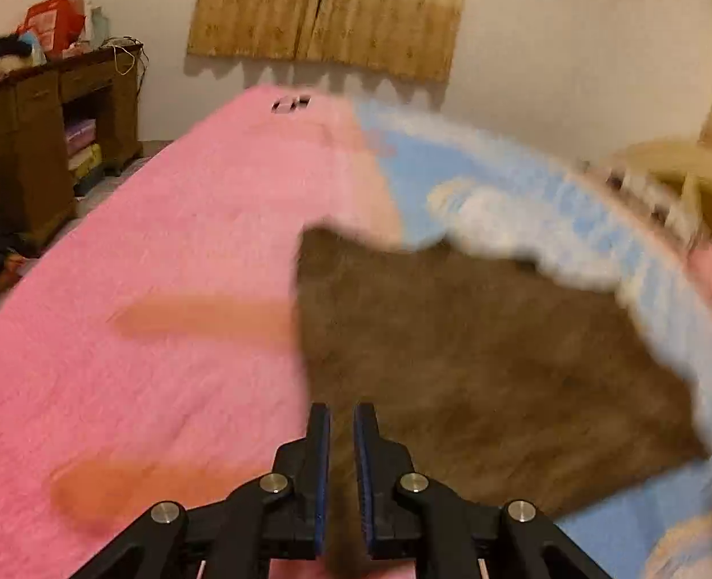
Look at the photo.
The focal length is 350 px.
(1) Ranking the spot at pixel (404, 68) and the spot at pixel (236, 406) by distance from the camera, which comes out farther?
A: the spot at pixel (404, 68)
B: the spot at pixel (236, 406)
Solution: A
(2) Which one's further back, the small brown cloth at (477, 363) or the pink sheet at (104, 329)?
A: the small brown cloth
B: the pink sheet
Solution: A
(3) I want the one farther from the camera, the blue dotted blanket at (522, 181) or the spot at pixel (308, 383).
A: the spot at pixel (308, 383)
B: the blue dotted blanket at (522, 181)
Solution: B
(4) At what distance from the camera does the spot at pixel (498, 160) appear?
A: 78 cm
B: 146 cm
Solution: A
